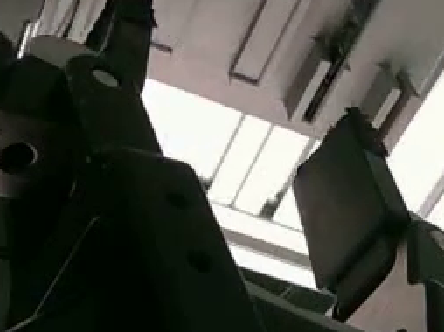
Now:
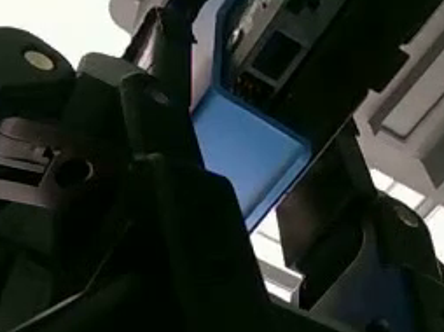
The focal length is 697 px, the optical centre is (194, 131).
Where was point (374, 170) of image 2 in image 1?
[249, 116]
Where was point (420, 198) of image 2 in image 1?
[298, 136]
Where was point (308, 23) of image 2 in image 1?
out of view
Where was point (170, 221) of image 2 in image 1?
on the gripper
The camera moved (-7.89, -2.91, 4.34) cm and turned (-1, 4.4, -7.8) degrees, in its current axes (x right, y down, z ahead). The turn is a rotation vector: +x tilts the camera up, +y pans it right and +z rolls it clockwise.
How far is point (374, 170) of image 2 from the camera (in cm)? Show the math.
Match in image 1: (249, 116)
Lens distortion: small
Without the rotation = (249, 116) rotated by (1, -4.4, 7.8) degrees = (198, 108)
Parallax in x = 198 - 374 = -176 px
Pixels from centre = 198 - 194 = 4 px
Depth = (focal length · move right - pixels from centre · move ahead) / parallax = (697 · (-7.89) - 4 · 4.34) / (-176) = (-5499.33 - 17.36) / (-176) = -5516.69 / (-176) = 31.3 cm
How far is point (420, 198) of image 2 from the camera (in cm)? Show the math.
Match in image 1: (298, 136)
Lens distortion: small
Without the rotation = (298, 136) rotated by (1, -4.4, 7.8) degrees = (243, 134)
Parallax in x = 243 - 420 = -177 px
Pixels from centre = 243 - 194 = 49 px
Depth = (focal length · move right - pixels from centre · move ahead) / parallax = (697 · (-7.89) - 49 · 4.34) / (-177) = (-5499.33 - 212.66) / (-177) = -5711.99 / (-177) = 32.3 cm
